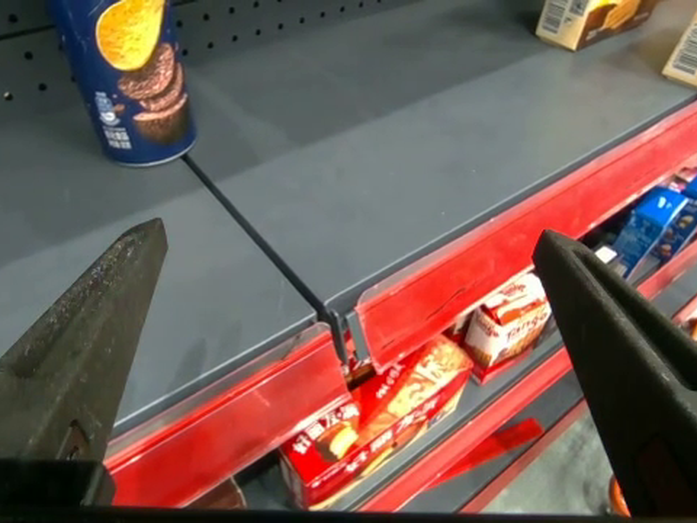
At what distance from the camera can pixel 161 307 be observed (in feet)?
0.70

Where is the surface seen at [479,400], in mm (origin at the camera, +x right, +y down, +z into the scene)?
(172, 182, 637)

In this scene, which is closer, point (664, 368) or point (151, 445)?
point (664, 368)

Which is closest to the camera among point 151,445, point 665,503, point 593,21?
point 665,503

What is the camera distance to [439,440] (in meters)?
0.62

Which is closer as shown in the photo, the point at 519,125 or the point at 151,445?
the point at 151,445

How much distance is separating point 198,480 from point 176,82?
0.21 m

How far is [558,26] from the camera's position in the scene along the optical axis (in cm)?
42.1

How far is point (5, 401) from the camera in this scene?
7.0 cm

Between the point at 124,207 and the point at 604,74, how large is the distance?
36.5cm

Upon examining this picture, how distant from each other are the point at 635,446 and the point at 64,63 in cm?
41.8

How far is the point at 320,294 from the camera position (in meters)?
0.23

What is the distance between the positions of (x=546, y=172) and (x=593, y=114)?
0.08 m

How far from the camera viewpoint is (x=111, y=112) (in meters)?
0.26

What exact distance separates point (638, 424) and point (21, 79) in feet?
1.38

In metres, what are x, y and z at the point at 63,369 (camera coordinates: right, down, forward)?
(-0.048, 0.018, 0.077)

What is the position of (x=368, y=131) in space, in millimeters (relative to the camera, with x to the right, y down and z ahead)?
(13, -86, 319)

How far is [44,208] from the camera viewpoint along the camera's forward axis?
0.26 metres

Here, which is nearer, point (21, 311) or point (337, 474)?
point (21, 311)

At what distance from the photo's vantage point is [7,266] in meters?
0.23

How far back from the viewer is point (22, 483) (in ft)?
0.20

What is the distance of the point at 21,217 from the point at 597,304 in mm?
284

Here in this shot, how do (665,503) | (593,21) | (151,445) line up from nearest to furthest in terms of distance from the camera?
(665,503) → (151,445) → (593,21)
